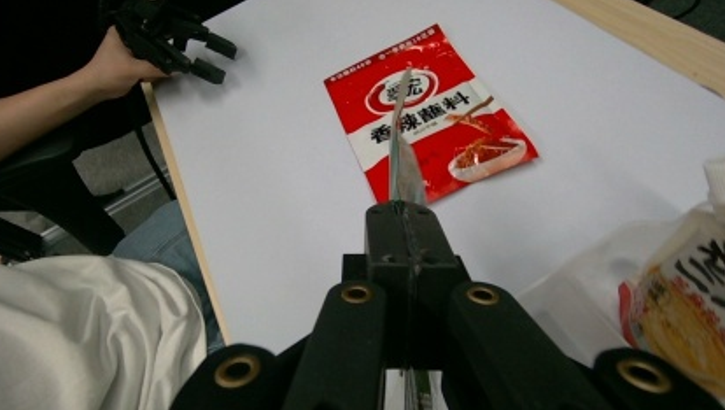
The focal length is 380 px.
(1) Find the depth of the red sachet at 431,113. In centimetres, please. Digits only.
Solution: 41.0
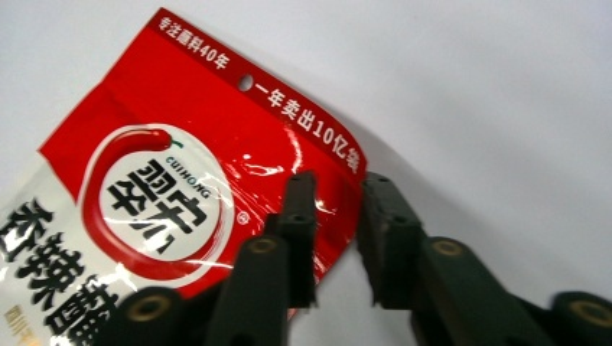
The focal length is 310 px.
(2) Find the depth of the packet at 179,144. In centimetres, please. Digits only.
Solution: 13.4
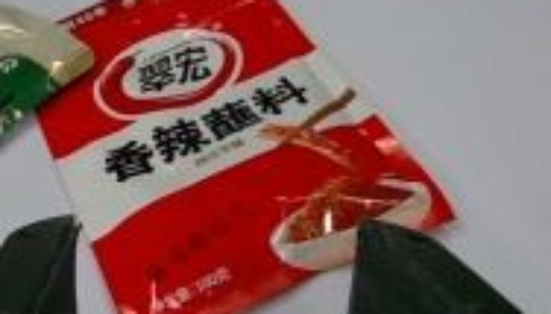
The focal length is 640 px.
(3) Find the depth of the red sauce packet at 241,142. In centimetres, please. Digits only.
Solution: 32.3
